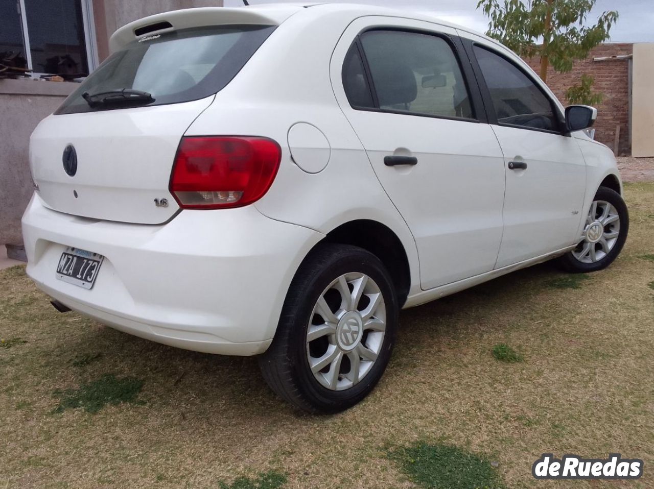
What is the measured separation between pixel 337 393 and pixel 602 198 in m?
2.87

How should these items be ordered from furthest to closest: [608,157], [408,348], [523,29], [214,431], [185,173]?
[523,29], [608,157], [408,348], [214,431], [185,173]

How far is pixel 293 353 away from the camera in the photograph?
2166 millimetres

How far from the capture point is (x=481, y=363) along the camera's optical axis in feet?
9.45

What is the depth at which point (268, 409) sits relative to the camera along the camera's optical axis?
2.50 m

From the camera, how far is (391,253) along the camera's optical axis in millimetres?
2674

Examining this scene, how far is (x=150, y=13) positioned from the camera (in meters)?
6.66

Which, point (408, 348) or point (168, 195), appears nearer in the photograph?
point (168, 195)

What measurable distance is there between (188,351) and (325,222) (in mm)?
1325

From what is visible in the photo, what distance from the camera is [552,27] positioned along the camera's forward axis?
8.98 meters

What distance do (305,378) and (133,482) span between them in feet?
2.32

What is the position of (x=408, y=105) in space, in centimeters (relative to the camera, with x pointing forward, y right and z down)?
(267, 38, -65)

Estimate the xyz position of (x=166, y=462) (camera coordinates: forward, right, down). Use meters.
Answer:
(2.13, -0.59, 0.81)

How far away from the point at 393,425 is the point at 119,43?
225 cm

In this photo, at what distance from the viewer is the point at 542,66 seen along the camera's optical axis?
9422 millimetres

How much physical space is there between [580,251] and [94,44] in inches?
214

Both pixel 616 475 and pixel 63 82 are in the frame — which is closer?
pixel 616 475

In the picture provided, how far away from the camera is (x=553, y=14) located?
8.89 m

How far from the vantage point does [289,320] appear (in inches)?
84.0

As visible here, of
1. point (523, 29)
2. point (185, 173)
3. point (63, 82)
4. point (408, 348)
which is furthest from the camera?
point (523, 29)

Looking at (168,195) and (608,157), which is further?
(608,157)

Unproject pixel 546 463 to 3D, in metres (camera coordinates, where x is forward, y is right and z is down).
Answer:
(2.09, 0.80, 0.79)

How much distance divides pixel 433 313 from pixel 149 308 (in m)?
2.06
